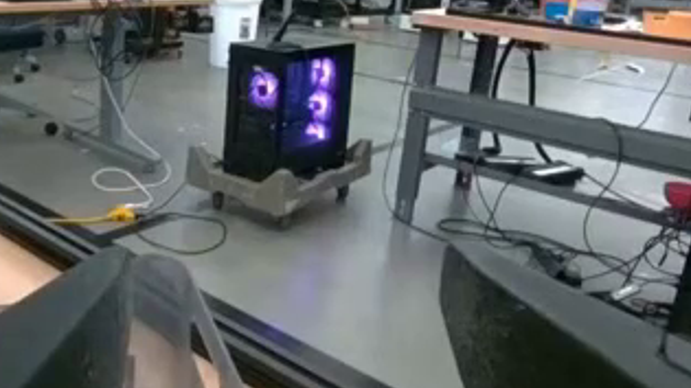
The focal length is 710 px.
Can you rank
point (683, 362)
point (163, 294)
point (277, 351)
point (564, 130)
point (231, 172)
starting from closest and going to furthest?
point (683, 362), point (163, 294), point (277, 351), point (564, 130), point (231, 172)

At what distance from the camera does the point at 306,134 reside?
9.615 ft

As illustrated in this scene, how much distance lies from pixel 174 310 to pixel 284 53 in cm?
243.3

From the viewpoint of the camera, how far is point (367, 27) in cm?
524.7

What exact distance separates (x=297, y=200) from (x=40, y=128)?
5.084 ft

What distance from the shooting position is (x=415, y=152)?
2.853m

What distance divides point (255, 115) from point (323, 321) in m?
0.991

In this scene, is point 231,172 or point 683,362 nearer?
point 683,362

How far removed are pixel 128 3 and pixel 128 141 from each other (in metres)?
0.667

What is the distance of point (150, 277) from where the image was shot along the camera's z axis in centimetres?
34.8

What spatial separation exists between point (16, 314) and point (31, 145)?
3.466 m

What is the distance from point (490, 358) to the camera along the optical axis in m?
0.098

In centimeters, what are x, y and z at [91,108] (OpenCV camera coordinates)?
(-139.0, -46.4, 370.6)

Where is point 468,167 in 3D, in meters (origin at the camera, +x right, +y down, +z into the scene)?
(0.438, -0.101, 2.767)

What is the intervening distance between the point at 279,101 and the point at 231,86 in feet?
0.772

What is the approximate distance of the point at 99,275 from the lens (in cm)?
8.9

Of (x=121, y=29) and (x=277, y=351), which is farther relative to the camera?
(x=121, y=29)

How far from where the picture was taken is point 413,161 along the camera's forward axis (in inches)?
112.92

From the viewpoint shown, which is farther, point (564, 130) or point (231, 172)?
point (231, 172)

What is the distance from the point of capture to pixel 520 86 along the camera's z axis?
11.560 ft

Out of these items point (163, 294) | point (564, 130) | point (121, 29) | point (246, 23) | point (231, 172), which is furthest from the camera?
point (246, 23)

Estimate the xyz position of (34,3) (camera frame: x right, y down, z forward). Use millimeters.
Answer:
(-1300, -798, 2766)

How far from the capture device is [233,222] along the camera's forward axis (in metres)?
2.718
